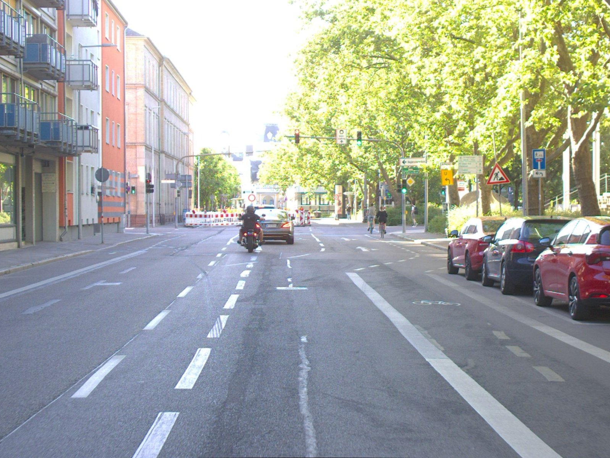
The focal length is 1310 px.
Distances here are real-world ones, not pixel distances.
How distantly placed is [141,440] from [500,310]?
493 inches

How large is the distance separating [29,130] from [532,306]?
2179 cm

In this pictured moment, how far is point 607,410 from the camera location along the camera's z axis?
34.0 ft

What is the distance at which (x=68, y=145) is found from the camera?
46670mm

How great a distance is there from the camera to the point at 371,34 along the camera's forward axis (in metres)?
58.1

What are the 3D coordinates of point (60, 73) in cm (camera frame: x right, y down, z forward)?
(-893, -561, 4755)

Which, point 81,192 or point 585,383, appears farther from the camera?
point 81,192

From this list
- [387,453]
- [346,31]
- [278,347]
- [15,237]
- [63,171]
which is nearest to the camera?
[387,453]

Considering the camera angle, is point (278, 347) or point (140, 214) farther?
point (140, 214)

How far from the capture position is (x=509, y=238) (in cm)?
2596

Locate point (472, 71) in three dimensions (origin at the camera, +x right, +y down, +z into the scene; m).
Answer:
(6.75, -6.33, 52.80)

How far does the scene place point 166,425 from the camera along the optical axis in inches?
363

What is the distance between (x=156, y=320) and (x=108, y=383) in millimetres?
6577

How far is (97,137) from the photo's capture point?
5538 centimetres

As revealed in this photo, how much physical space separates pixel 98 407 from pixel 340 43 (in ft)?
170

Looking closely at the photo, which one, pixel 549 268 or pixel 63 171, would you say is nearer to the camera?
pixel 549 268

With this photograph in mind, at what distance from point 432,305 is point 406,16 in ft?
96.9

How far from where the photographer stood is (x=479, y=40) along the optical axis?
1866 inches

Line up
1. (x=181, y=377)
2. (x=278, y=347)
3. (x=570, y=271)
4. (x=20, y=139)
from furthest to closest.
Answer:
1. (x=20, y=139)
2. (x=570, y=271)
3. (x=278, y=347)
4. (x=181, y=377)

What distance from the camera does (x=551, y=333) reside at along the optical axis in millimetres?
16996

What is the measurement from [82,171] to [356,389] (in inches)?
1874

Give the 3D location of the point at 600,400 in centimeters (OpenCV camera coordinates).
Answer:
(245, 141, 1087)

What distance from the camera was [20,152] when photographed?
147ft
